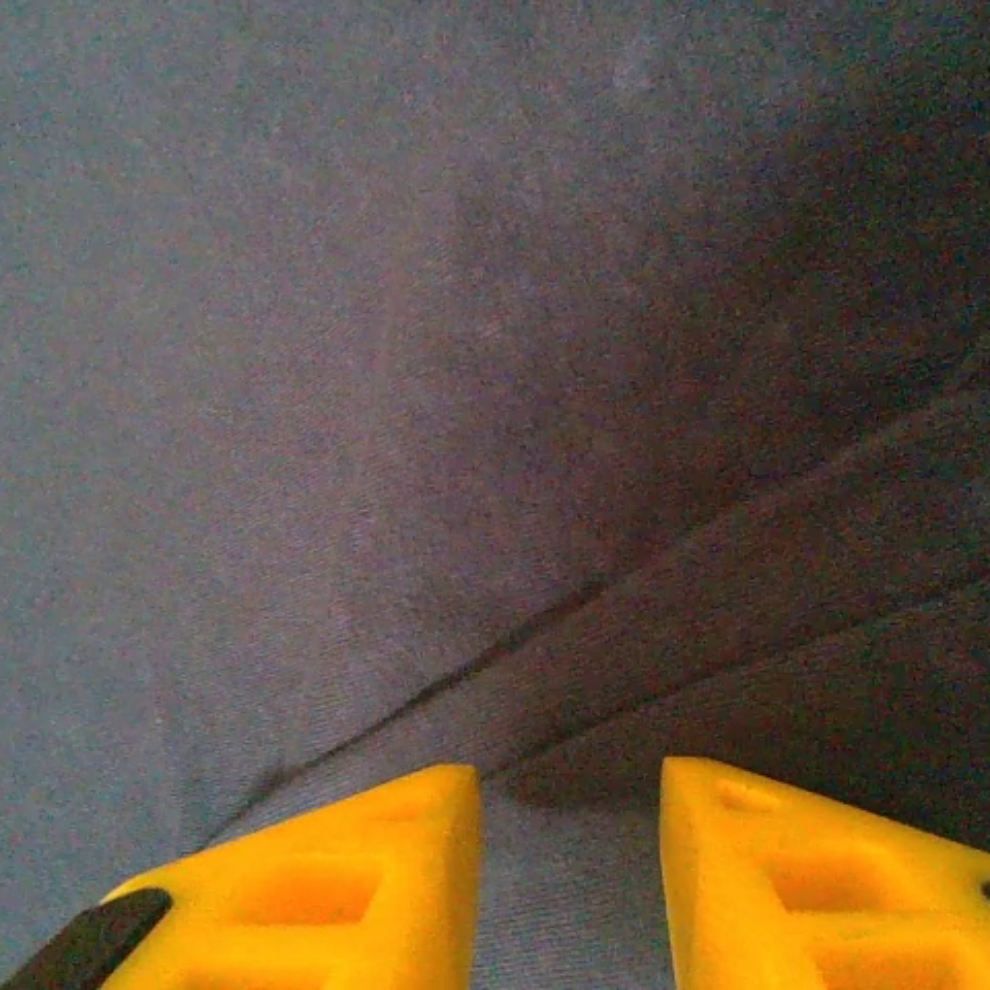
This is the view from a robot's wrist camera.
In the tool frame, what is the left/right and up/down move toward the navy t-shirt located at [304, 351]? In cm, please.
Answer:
It's 4.3 cm left and 3.5 cm up in the gripper's frame.
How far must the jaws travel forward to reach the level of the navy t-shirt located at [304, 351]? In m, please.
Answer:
It's 0.063 m.
